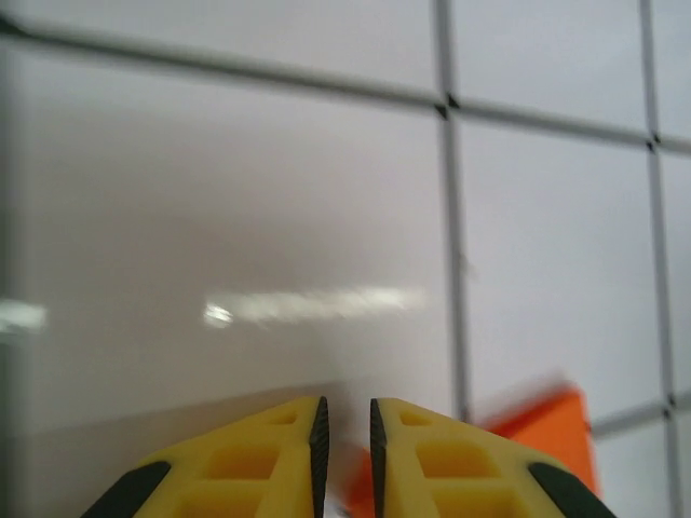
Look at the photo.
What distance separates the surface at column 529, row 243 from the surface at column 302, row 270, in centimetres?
7.4 cm.
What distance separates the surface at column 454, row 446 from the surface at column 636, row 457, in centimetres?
12.1 cm.
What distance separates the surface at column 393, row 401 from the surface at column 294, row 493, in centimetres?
3.2 cm.
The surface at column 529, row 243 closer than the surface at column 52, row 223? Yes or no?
No.
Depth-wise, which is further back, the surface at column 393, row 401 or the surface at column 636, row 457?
The surface at column 636, row 457.
